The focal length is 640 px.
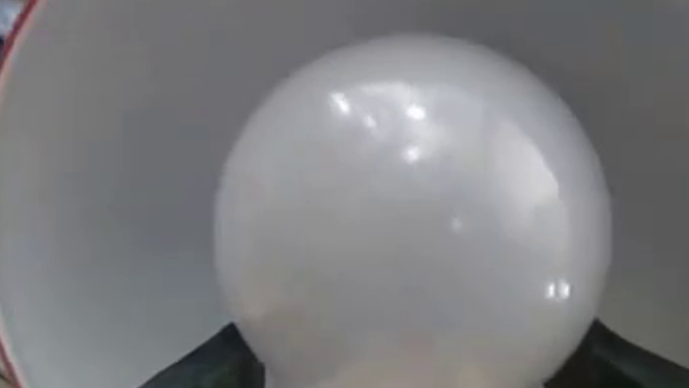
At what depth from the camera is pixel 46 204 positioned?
0.109 metres

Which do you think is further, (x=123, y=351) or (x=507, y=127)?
(x=123, y=351)

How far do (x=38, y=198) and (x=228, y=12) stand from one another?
0.149 feet

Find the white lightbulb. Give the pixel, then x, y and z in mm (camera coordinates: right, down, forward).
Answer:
(410, 254), at (8, 8, 81)

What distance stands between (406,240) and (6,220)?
70mm

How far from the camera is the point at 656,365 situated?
8.5 cm

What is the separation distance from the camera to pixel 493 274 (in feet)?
0.265

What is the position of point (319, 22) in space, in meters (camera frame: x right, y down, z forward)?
(-0.004, -0.026, 0.101)

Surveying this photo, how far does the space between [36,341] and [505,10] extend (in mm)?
94

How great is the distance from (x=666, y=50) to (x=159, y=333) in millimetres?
93

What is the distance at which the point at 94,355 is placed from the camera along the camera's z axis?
11.4 centimetres

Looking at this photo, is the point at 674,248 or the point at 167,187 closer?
the point at 674,248

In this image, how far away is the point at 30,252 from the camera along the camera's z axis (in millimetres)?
110

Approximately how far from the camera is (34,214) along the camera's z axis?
4.30 inches

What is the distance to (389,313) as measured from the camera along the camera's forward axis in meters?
0.082

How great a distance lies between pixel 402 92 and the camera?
0.279 ft

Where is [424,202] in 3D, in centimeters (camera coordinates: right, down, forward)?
(1.0, 0.1, 8.1)
